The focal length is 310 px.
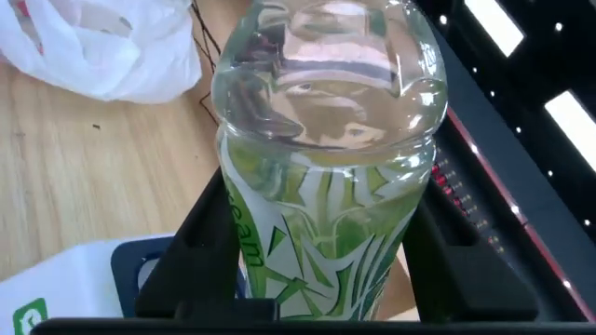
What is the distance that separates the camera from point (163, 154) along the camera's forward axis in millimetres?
319

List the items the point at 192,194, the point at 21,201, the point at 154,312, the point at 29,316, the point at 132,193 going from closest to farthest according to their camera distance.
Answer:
the point at 154,312
the point at 29,316
the point at 21,201
the point at 132,193
the point at 192,194

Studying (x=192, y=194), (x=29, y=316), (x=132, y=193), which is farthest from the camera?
(x=192, y=194)

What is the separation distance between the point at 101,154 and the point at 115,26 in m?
0.119

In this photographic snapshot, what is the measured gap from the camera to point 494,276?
7.1cm

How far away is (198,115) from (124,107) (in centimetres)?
13.9

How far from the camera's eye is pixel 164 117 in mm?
359

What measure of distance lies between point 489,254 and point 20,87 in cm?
29.4

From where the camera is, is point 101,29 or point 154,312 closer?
point 154,312

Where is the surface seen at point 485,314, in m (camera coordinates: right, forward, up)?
(0.040, 0.064, -0.031)

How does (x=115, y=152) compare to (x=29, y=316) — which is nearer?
(x=29, y=316)

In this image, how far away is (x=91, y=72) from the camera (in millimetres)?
225

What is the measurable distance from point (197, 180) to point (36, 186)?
0.550 feet

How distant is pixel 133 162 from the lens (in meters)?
0.275

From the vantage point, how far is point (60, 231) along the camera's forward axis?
0.621 feet

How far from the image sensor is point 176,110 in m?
0.392

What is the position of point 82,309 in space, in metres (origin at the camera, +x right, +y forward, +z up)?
(-0.085, 0.121, -0.057)

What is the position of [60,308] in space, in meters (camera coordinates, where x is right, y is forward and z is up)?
(-0.095, 0.122, -0.057)

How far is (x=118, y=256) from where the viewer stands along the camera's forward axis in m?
0.144

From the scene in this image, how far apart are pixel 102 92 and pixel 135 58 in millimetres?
63

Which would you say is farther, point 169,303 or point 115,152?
point 115,152

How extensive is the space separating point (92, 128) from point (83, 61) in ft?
0.177

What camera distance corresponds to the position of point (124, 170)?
0.853ft
